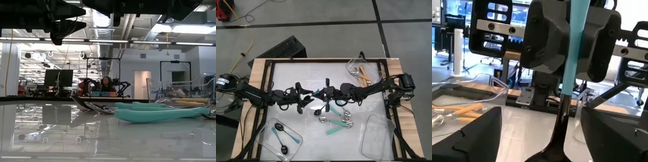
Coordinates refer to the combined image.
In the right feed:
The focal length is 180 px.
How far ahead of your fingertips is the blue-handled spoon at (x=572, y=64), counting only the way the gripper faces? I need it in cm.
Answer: around 1.7 centimetres
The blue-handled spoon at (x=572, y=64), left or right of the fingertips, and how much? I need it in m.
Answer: 0.020 metres to the right
